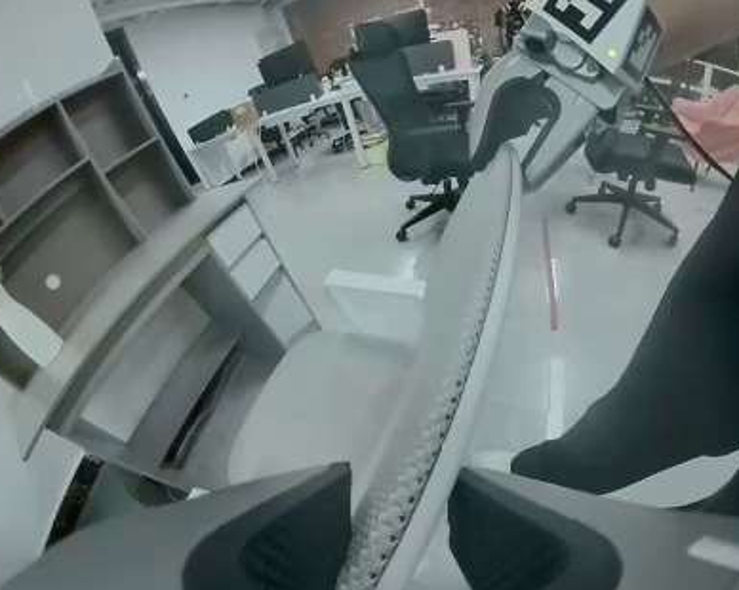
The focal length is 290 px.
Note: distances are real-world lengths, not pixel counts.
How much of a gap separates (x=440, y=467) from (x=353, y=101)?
11.020ft

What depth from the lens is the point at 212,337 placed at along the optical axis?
1.135m

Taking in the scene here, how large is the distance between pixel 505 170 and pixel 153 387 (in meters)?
1.346

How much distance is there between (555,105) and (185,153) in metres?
4.785

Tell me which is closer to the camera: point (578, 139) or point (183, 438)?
point (578, 139)

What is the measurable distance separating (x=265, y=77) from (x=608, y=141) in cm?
323.1

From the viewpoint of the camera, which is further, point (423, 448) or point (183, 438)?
point (183, 438)

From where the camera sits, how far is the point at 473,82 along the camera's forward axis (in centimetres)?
206.6

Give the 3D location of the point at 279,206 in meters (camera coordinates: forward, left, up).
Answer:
(2.852, 0.915, 0.901)

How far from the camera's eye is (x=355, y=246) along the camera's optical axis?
6.173 feet

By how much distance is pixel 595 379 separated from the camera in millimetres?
842

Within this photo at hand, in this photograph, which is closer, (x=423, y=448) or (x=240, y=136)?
(x=423, y=448)

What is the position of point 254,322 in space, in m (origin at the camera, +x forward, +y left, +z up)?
(1.098, 0.454, -0.103)

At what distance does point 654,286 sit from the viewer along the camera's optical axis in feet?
3.350

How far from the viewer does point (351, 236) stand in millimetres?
1982

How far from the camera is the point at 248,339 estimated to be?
4.118ft

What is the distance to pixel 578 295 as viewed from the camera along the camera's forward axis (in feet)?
3.691

